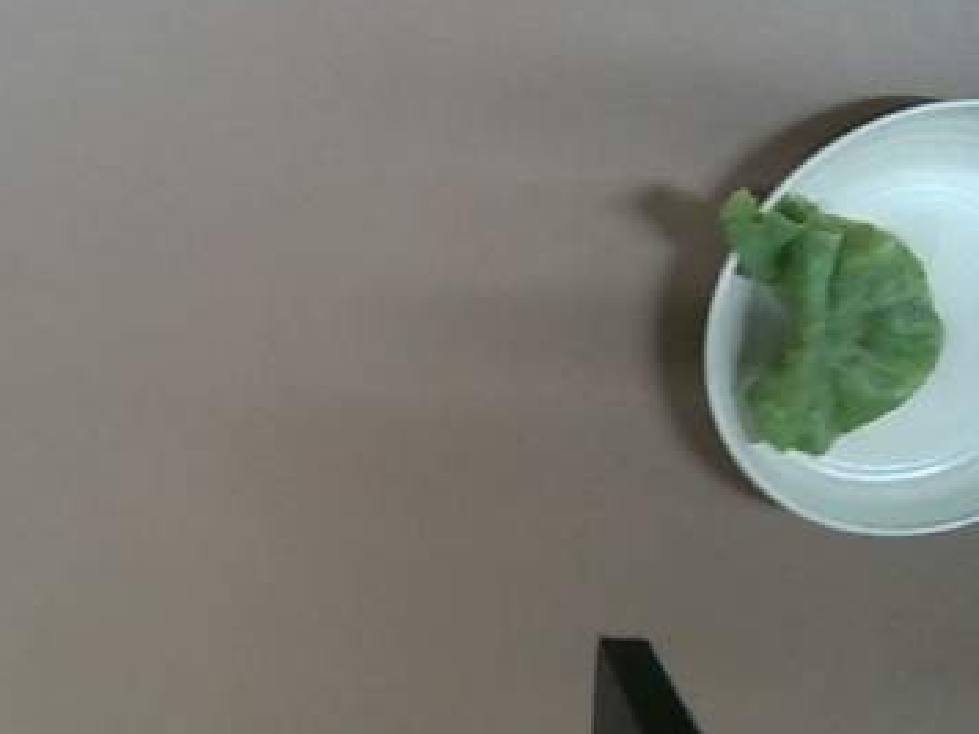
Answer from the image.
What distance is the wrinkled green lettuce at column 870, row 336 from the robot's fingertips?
0.388 metres from the fingertips.
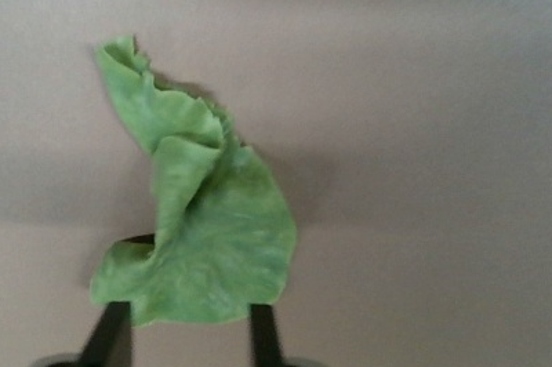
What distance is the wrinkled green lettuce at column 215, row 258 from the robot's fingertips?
0.085 metres from the fingertips.
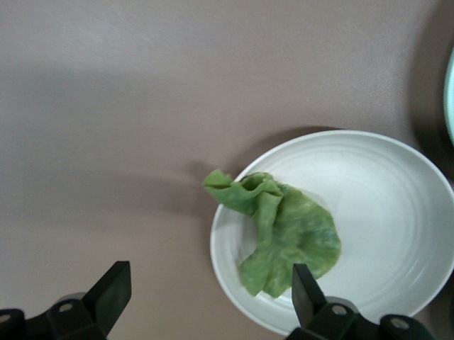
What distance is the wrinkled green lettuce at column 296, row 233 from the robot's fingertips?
0.099 metres from the fingertips.
